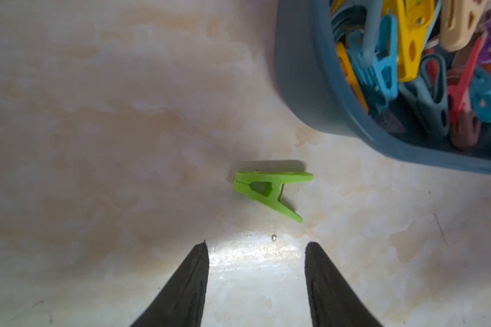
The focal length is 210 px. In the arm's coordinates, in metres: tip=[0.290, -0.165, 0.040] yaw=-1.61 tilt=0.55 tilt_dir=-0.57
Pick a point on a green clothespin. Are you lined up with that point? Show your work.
Green clothespin: at (248, 181)
Spot straight below the gripper: (238, 233)
Gap right in the image ≈ 0.004 m
Gap up in the image ≈ 0.030 m
Image right, in the arm's axes = (cos(yaw), sin(yaw)) = (cos(-1.61), sin(-1.61)) = (-0.039, -0.999)
Image up, in the arm's axes = (-sin(yaw), cos(yaw)) = (0.999, -0.039)
Move = gap right × image right + gap up × image up = 0.004 × (-0.039, -0.999) + 0.030 × (0.999, -0.039) = (0.030, -0.005) m
Target = tip + move = (0.290, -0.165) + (0.030, -0.005) = (0.320, -0.170) m
Distance to move = √(0.030² + (-0.005)²) = 0.030 m
Lined up (within 0.02 m)? 0.030 ≥ 0.02, so no
